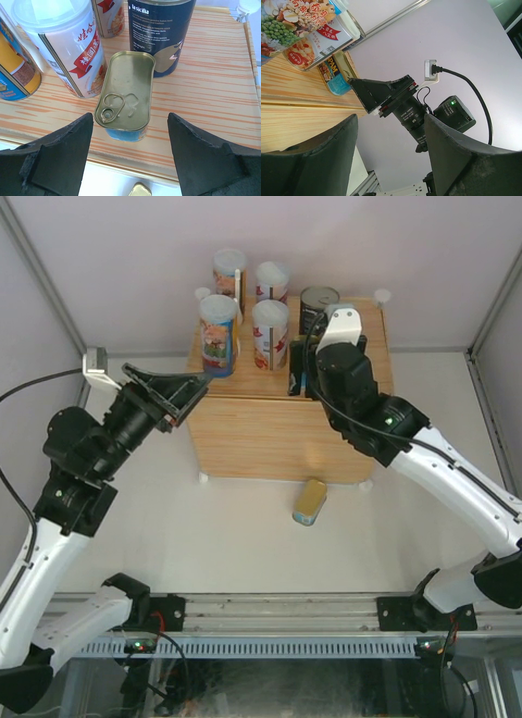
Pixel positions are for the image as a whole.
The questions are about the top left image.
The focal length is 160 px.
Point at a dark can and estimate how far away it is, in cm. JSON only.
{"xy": [161, 32], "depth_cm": 16.7}
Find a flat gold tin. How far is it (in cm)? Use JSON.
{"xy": [126, 93], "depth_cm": 16.8}
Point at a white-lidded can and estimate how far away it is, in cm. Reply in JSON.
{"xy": [65, 45], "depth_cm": 13.9}
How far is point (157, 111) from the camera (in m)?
0.21
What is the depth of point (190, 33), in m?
0.28
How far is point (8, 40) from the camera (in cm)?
17.1
